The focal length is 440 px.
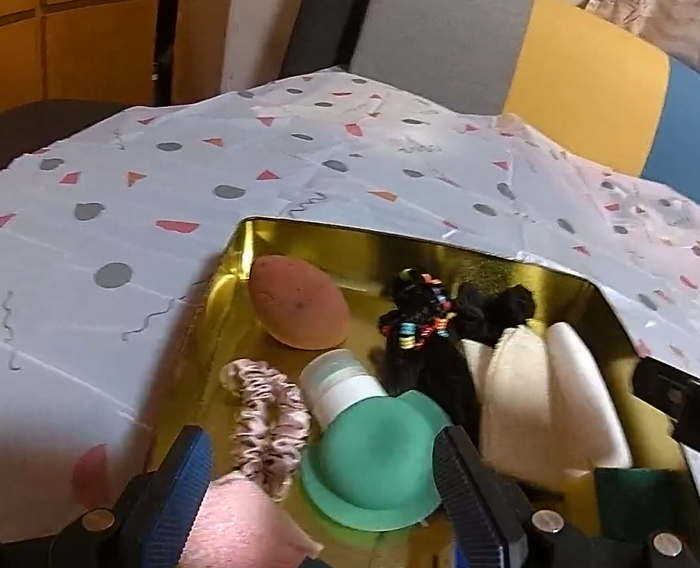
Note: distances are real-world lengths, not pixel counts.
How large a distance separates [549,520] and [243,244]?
25.2 centimetres

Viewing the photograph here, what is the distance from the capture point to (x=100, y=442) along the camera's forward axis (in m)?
0.186

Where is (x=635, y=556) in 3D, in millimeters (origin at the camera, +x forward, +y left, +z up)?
(58, -55, -49)

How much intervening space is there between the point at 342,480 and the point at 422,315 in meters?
0.102

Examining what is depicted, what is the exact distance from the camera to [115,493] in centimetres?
16.8

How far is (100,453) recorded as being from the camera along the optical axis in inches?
7.15

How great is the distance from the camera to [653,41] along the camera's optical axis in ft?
2.809

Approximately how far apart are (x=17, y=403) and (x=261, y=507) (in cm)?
15.6

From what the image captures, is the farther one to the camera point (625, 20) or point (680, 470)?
point (625, 20)

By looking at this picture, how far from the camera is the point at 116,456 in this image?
184 mm

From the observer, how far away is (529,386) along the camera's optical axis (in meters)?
0.237

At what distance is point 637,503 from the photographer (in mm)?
171

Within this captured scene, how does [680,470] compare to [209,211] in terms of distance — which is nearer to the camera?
[680,470]

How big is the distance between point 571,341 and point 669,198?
78.3 cm

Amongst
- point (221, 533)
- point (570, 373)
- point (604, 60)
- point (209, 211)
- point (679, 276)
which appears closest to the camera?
point (221, 533)

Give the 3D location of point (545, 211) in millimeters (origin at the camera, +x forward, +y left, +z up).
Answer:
(575, -276, 105)

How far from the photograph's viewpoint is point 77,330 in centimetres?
23.9

